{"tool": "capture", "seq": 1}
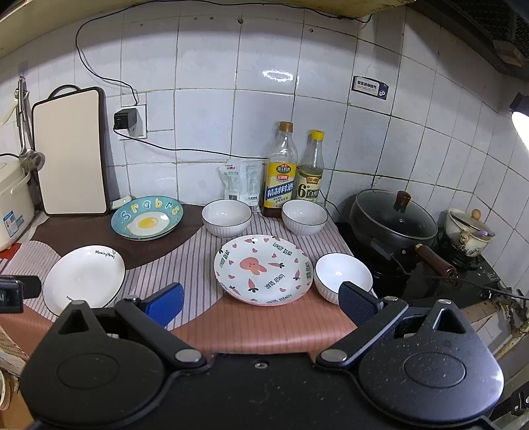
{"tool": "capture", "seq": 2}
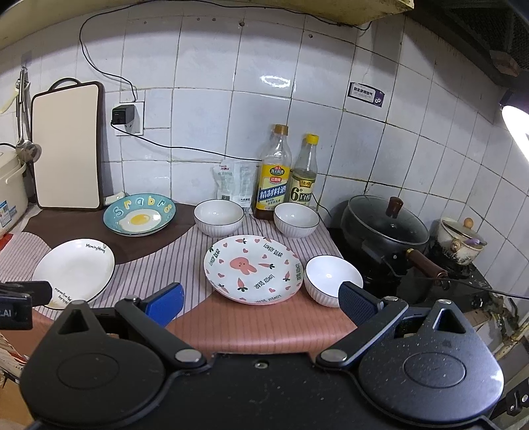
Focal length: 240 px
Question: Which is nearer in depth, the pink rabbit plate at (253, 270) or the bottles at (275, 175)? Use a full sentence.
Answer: Depth-wise, of the pink rabbit plate at (253, 270) and the bottles at (275, 175), the nearer is the pink rabbit plate.

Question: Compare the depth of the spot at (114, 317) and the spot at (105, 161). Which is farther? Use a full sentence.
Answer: Between the spot at (114, 317) and the spot at (105, 161), the more distant from the lens is the spot at (105, 161).

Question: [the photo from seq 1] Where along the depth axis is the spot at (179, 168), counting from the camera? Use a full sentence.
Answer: The camera is separated from the spot at (179, 168) by 61.8 centimetres.

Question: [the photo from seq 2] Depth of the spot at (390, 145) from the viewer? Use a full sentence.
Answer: From the lens, the spot at (390, 145) is about 64.6 centimetres away.

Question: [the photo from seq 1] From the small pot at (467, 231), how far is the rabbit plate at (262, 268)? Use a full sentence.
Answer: The distance of the small pot at (467, 231) from the rabbit plate at (262, 268) is about 64.7 centimetres.

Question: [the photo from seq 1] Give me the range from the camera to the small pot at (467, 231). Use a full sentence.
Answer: The small pot at (467, 231) is at a depth of 57.1 centimetres.

